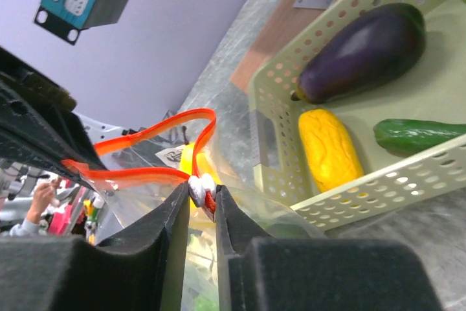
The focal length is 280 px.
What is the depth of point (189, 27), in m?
0.770
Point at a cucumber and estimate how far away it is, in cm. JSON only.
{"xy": [405, 136], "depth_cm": 23.8}
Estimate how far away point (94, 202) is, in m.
1.066
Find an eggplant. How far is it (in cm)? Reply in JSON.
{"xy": [371, 53], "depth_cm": 26.6}
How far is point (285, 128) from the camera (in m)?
0.361
